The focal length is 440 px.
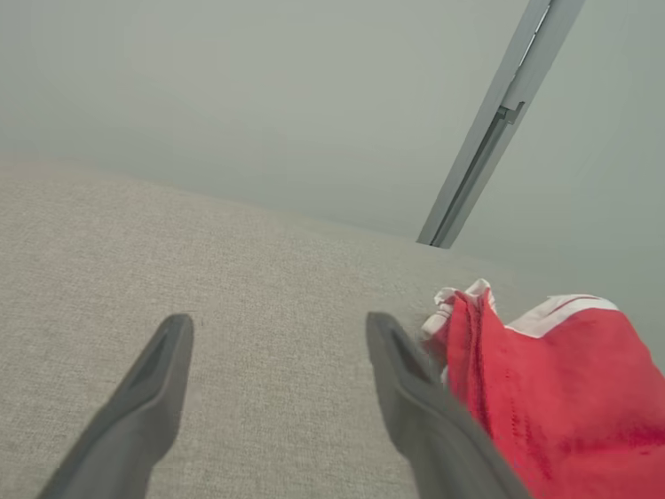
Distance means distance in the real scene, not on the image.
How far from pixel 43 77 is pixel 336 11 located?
1.353ft

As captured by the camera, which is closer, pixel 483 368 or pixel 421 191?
pixel 483 368

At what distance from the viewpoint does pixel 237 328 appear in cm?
25.4

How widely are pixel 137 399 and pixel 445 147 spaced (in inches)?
27.36

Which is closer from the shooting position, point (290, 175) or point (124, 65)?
point (124, 65)

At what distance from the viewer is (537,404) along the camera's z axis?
20.7 centimetres

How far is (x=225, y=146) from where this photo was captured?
0.659 m

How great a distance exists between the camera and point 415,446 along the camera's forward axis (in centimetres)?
7.7

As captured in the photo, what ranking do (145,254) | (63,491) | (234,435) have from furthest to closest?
(145,254) > (234,435) > (63,491)

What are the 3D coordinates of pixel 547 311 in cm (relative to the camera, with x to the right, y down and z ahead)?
(13.5, 4.0, 29.3)

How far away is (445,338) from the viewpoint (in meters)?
0.271

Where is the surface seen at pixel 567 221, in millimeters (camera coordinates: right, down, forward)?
(403, -47, 804)

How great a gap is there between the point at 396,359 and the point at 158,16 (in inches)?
24.35

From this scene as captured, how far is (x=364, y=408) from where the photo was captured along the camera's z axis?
9.00 inches

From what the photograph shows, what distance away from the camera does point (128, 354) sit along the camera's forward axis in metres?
0.212

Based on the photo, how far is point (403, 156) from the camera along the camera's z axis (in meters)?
0.708

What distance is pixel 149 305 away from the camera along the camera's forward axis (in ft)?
0.815

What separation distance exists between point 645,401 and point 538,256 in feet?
2.143

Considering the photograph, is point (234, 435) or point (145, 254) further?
point (145, 254)

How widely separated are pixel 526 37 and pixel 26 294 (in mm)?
692

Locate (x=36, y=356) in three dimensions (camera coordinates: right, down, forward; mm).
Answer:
(-142, 52, 195)

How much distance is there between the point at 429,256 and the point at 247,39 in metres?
0.388

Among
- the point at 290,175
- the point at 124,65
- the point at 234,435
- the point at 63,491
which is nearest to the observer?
the point at 63,491
